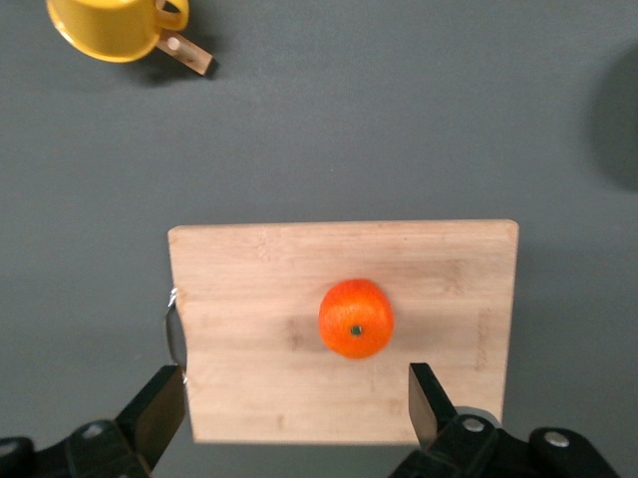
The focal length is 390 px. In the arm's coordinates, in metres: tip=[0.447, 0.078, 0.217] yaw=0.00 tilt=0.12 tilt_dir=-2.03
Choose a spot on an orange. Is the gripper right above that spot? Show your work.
Orange: at (356, 318)
Going straight down, the gripper lands at: (322, 265)
Offset right in the image: about 0.031 m
Offset up in the image: about -0.032 m
Image right, in the arm's axes = (cos(yaw), sin(yaw)) = (cos(0.00), sin(0.00)) = (1.000, 0.000)
Image up, in the arm's axes = (-sin(yaw), cos(yaw)) = (0.000, 1.000)
Move = offset right * image right + offset up * image up = 0.031 * (1.000, 0.000) + (-0.032) * (0.000, 1.000) = (0.031, -0.032) m
Target = tip + move = (0.447, 0.078) + (0.031, -0.032) = (0.478, 0.046) m
Distance to move = sqrt(0.031^2 + (-0.032)^2) = 0.045 m
Lined up (within 0.02 m)? 0.045 >= 0.02, so no
